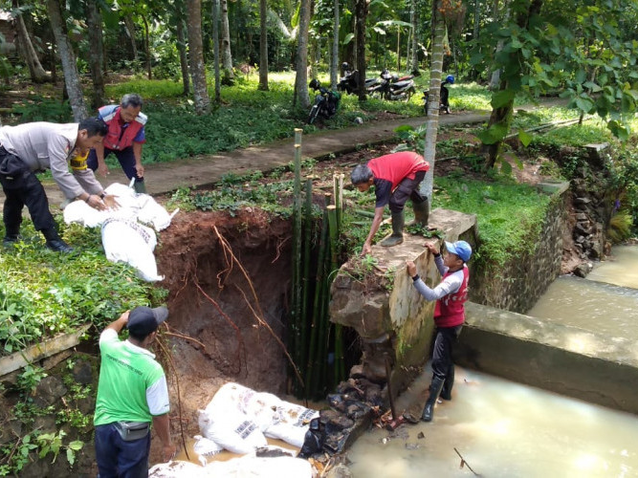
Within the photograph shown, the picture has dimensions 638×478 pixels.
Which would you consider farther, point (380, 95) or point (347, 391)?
point (380, 95)

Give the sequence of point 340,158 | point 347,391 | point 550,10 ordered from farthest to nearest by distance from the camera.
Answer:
point 340,158, point 550,10, point 347,391

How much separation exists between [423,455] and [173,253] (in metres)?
3.20

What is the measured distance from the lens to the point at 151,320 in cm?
306

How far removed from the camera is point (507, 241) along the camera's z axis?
689 cm

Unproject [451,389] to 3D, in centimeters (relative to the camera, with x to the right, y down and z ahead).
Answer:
(131, 148, 501)

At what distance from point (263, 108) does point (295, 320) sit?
827 cm

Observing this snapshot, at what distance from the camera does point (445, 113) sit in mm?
15627

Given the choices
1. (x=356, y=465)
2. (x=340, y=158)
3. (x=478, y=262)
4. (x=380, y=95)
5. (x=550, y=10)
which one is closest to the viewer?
(x=356, y=465)

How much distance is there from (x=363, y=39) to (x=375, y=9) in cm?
534

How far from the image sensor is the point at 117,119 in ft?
17.7

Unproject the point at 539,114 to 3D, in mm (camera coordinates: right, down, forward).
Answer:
(6547, -3700, 15137)

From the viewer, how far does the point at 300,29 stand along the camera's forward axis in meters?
12.0

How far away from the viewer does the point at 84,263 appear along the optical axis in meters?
4.53

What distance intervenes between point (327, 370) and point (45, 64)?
16861mm

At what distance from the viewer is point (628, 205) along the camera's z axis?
12359 mm

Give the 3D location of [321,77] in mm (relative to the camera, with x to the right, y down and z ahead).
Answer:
(128, -7328, 23097)

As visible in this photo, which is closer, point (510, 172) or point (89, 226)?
point (89, 226)

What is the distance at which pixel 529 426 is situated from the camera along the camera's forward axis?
4.57 metres

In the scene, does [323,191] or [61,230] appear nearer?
[61,230]

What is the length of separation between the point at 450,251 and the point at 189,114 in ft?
28.6

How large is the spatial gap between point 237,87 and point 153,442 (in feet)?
47.0

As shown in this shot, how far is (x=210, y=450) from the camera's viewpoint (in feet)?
15.0
